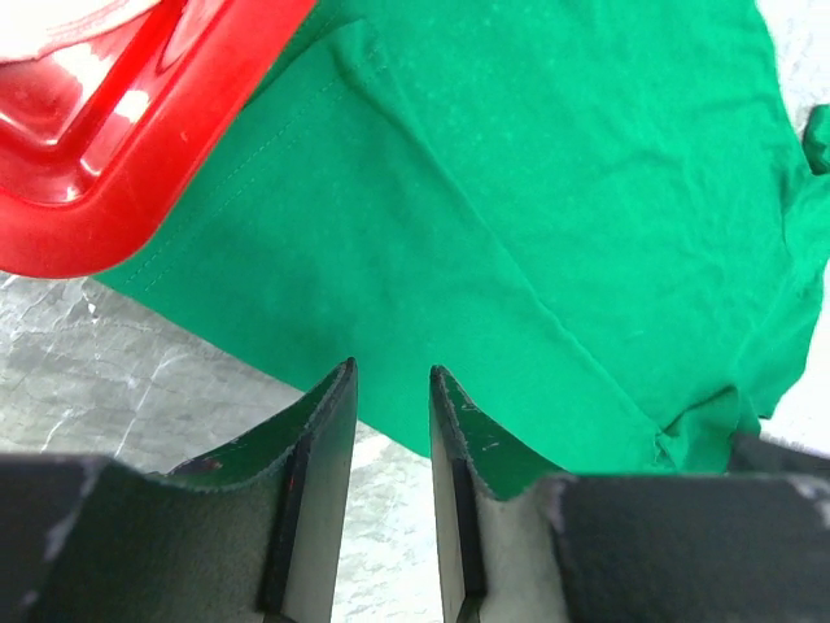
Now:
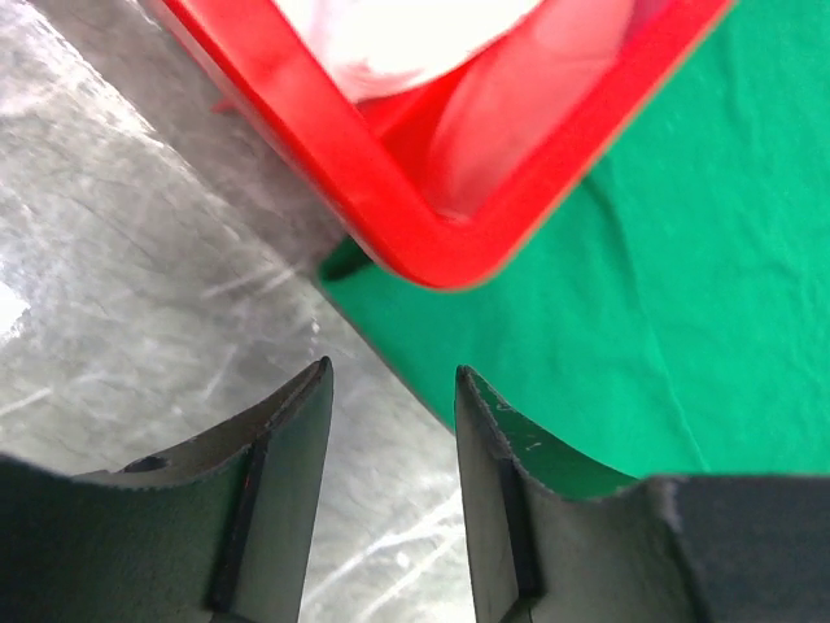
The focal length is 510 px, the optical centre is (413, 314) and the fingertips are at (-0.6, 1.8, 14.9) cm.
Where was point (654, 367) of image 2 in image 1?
[512, 283]
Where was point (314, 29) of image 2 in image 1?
out of view
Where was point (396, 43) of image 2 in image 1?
out of view
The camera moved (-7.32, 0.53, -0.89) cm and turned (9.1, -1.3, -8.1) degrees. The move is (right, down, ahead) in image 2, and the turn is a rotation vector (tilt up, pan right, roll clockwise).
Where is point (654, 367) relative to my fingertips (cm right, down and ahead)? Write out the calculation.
Same point in image 1: (512, 283)
Lens distortion: small
With the camera's turn undone = (512, 283) rotated by (-9.1, 1.3, 8.1) degrees = (522, 379)
Parallax in x = 522 − 654 = -132 px
Pixels from centre = 522 − 413 = 109 px
Depth = (focal length × move right − pixels from centre × move ahead) / parallax = (510 × (-7.32) − 109 × (-0.89)) / (-132) = (-3733.2 − (-97.01)) / (-132) = -3636.19 / (-132) = 27.5 cm
Right of the camera = (x − centre x) × depth / focal length = (654 − 413) × 27.5 / 510 = 13.0 cm
Down from the camera = (y − centre y) × depth / focal length = (367 − 314) × 27.5 / 510 = 2.9 cm
From the fingertips = (right, down, depth) − fingertips = (13.0, 2.9, 27.5) − (-0.6, 1.8, 14.9) = (13.6, 1.1, 12.6) cm
Between the fingers? no
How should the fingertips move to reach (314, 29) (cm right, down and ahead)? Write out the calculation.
Same point in image 1: out of view, so can't triangulate
Depth ≈ 12.9 cm
Right of the camera = (x − centre x) × depth / focal length = (314 − 413) × 12.9 / 510 = -2.5 cm
Down from the camera = (y − centre y) × depth / focal length = (29 − 314) × 12.9 / 510 = -7.2 cm
From the fingertips = (right, down, depth) − fingertips = (-2.5, -7.2, 12.9) − (-0.6, 1.8, 14.9) = (-1.9, -9.0, -2.0) cm
Between the fingers? no
